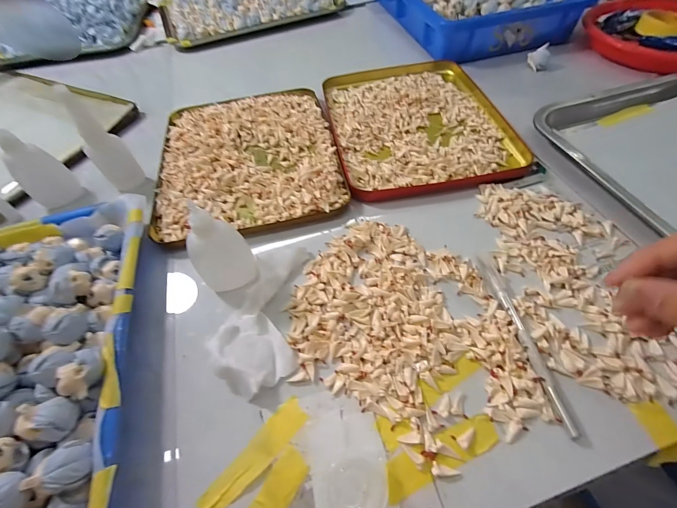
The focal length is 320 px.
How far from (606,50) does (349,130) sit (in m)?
0.41

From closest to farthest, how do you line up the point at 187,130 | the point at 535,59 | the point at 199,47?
the point at 187,130, the point at 535,59, the point at 199,47

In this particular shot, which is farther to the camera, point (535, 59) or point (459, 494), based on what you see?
point (535, 59)

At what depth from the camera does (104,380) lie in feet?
0.68

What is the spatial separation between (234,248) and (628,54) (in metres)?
0.59

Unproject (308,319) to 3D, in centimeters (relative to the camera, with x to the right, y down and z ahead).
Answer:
(-2.4, 5.2, 25.3)

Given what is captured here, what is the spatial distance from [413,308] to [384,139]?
221 millimetres

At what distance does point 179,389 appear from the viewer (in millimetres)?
234

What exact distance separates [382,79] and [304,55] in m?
0.21

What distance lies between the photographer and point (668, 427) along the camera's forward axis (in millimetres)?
200

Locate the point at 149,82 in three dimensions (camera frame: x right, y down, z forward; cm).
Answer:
(-30.3, -27.4, 50.5)

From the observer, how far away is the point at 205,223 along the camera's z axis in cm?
22.5

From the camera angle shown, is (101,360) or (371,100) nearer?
(101,360)

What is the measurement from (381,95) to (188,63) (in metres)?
0.36

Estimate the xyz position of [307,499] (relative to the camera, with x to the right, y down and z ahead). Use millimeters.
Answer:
(-18, 145, 187)

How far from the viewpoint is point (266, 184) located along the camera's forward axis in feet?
1.12

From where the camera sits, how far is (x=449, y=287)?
26.7cm

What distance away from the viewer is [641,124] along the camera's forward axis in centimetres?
36.8

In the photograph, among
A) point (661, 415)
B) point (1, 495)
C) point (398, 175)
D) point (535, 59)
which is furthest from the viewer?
point (535, 59)

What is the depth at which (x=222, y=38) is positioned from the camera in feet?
1.89

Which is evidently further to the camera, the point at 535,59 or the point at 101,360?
the point at 535,59

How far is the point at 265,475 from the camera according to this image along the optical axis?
196 millimetres

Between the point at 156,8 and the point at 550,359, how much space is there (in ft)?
3.01
